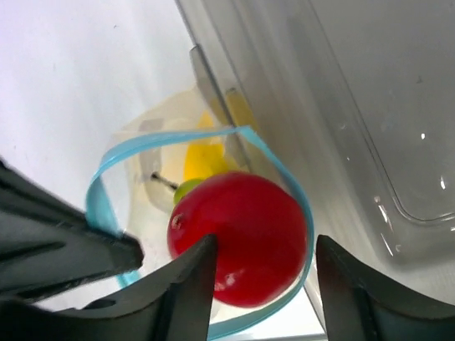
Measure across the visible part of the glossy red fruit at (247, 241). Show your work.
Real size ≈ 7.0 cm
Edge pixels: (192, 190), (291, 282)
Size in pixels = √((291 − 192)² + (282 − 190)²) = 135 px
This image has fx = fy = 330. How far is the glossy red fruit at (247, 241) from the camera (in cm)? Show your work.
Depth = focal length × real size / size in pixels = 330 × 7.0 / 135 = 17.1 cm
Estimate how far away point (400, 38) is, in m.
0.249
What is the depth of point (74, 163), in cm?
44.4
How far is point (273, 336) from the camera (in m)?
0.359
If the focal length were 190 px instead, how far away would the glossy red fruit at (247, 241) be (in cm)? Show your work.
Depth = focal length × real size / size in pixels = 190 × 7.0 / 135 = 9.9 cm
